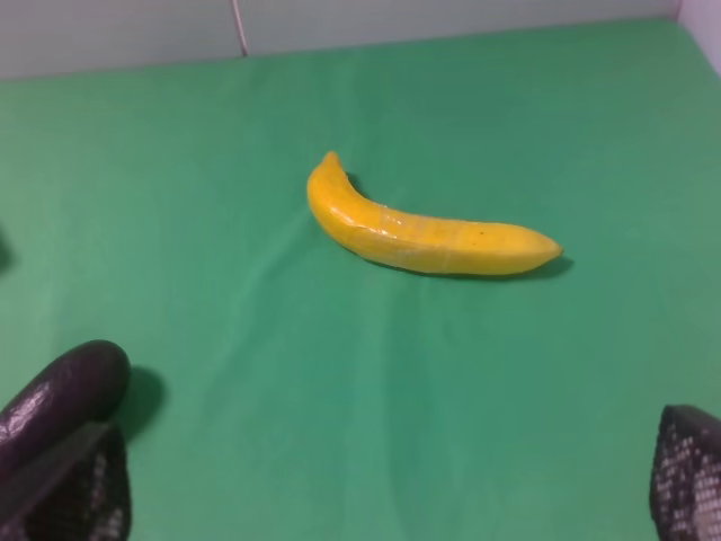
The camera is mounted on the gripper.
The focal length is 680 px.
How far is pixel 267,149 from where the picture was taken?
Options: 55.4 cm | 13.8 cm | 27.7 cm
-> 55.4 cm
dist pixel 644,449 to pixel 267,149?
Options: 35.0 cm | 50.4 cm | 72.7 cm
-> 35.0 cm
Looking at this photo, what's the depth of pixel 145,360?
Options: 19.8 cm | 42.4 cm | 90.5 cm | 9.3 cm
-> 42.4 cm
